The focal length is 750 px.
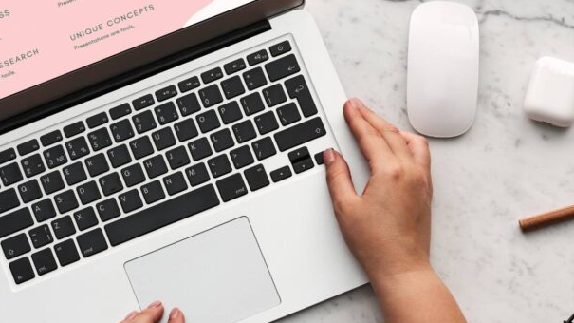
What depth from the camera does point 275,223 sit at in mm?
839

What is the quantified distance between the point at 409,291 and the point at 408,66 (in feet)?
0.86

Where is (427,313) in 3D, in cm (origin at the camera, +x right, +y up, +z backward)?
(15, -16, -81)

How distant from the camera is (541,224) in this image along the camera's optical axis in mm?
857

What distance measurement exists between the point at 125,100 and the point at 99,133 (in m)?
0.05

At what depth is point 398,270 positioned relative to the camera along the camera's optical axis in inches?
32.1

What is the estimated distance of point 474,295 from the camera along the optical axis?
2.83 feet

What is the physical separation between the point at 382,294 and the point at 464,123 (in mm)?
221

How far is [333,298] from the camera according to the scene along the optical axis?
2.84 feet

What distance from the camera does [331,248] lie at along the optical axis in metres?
0.84

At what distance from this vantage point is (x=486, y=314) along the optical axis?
2.82 feet

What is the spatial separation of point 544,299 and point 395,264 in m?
0.19

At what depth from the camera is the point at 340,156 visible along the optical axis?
2.74 ft

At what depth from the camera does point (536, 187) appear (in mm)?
874

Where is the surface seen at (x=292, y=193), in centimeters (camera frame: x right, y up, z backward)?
(1, -4, -84)

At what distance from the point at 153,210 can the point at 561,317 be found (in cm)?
48

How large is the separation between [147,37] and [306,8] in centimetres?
21

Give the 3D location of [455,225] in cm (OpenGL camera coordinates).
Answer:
(20, -8, -88)
